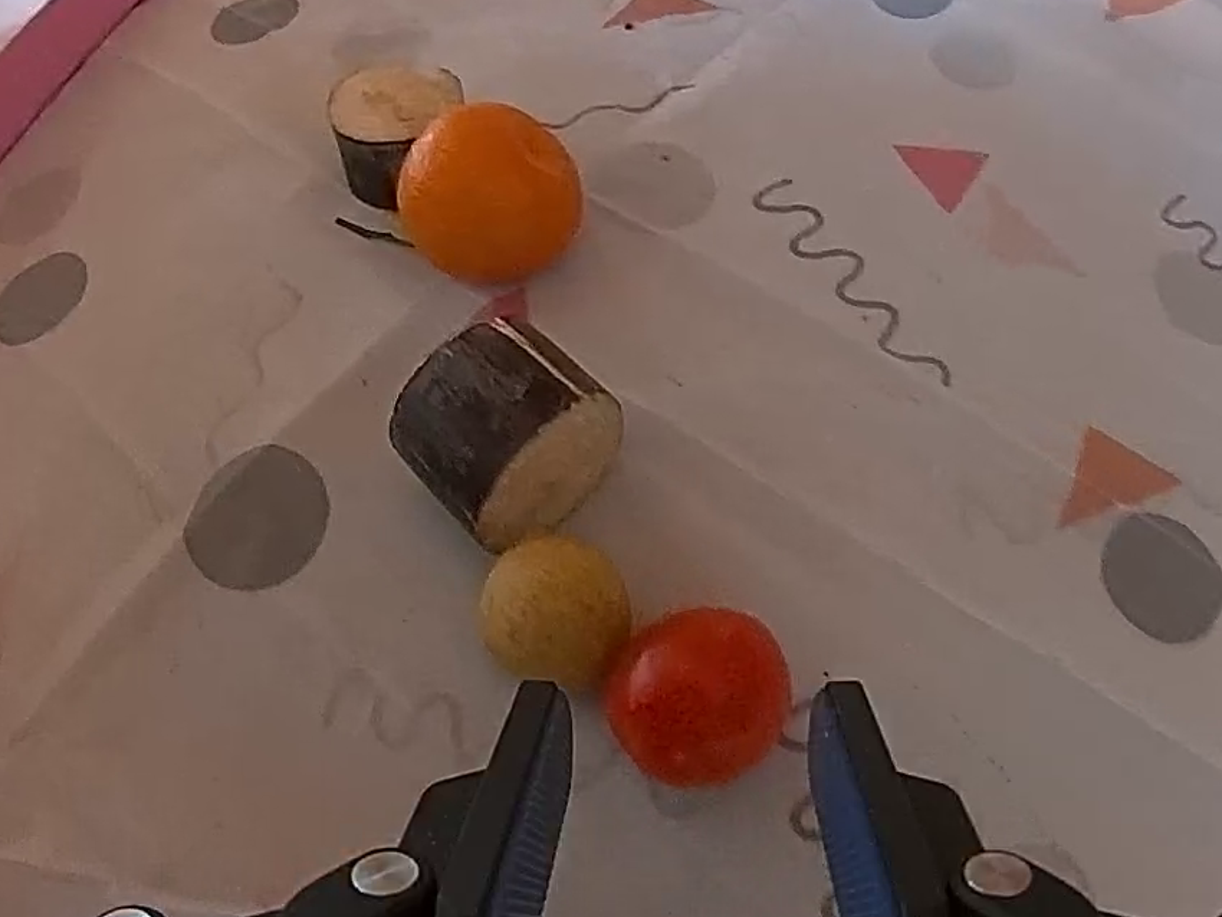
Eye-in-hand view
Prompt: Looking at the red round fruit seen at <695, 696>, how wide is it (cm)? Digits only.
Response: 2.9

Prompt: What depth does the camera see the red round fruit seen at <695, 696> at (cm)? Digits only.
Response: 13.2

